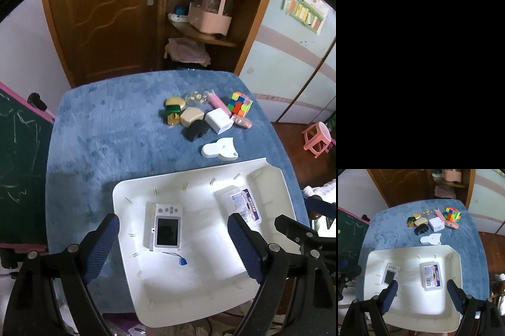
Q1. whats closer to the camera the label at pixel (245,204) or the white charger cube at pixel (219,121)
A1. label

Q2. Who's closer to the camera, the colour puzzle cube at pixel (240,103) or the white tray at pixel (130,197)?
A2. white tray

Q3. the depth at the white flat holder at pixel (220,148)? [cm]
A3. 35

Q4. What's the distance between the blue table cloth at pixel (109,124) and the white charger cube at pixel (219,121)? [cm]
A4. 28

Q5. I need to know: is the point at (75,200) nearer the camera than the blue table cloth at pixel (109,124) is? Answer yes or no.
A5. yes

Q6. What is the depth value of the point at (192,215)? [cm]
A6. 31

